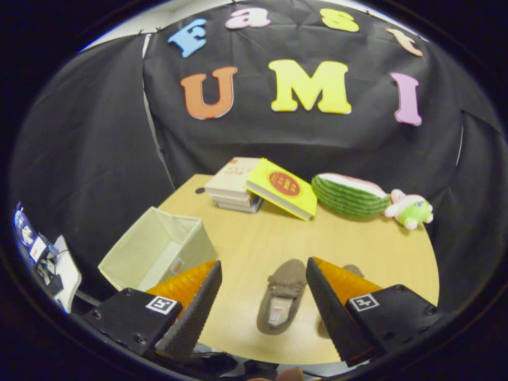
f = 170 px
the yellow book end-to-end length:
266 mm
sensor-to-yellow book distance:
582 mm
the storage box depth (from camera):
477 mm
